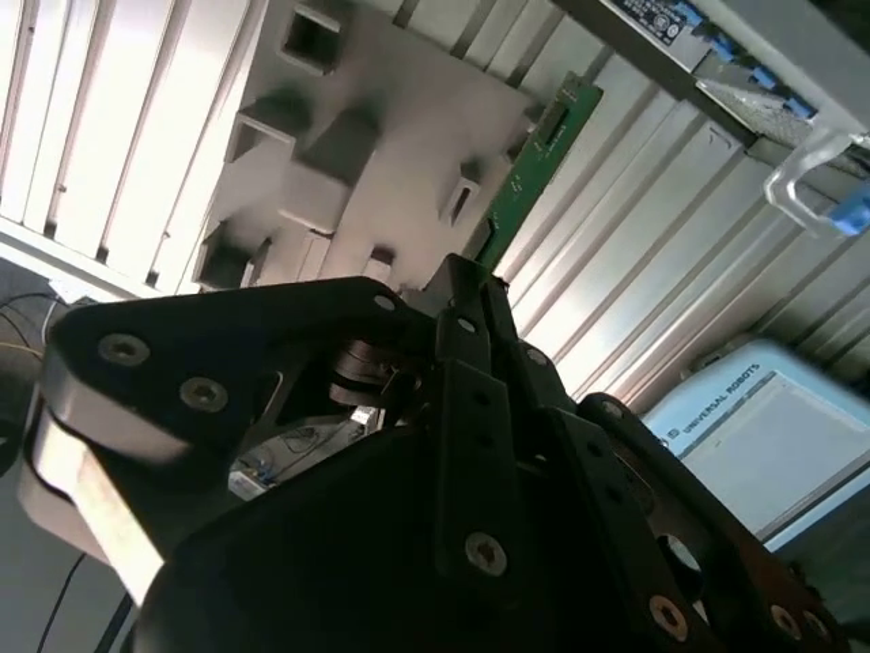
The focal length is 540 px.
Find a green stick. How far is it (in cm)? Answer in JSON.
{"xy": [537, 157], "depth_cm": 16.2}
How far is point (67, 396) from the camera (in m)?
0.069
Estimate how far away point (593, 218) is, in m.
0.392
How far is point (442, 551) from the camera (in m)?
0.063
